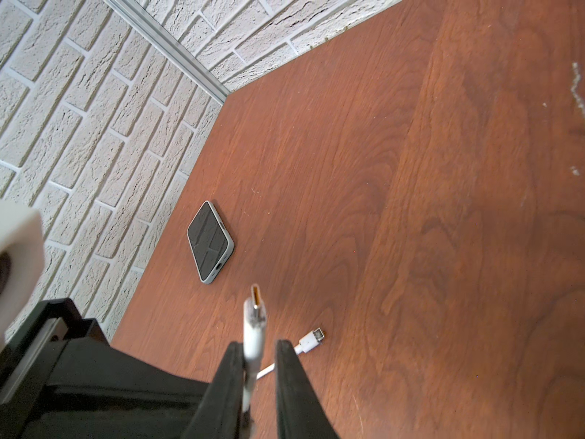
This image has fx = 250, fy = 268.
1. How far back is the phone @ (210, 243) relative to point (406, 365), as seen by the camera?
~20.9 cm
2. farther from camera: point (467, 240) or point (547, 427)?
point (467, 240)
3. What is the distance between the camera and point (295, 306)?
~24.4 cm
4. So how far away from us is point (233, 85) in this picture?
~65.6 cm
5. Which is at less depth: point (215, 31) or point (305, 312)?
point (305, 312)
